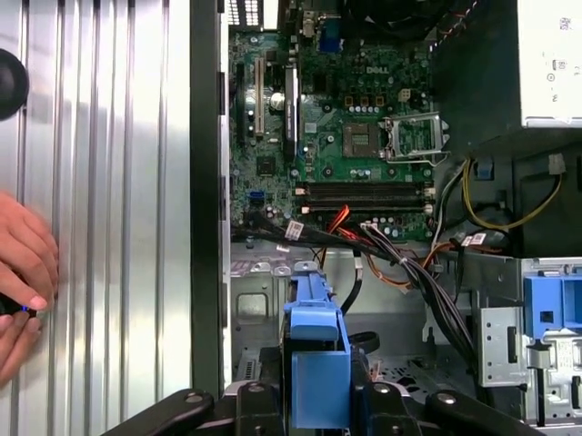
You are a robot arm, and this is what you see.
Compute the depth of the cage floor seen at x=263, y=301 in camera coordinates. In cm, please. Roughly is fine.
about 42 cm

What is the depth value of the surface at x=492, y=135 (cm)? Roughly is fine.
about 33 cm

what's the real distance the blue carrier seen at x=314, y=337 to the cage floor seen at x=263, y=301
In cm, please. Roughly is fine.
about 30 cm

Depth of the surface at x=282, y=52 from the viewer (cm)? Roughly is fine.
about 41 cm

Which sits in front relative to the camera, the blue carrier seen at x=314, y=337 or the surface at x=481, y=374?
the blue carrier seen at x=314, y=337

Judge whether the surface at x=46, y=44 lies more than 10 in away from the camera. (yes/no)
yes

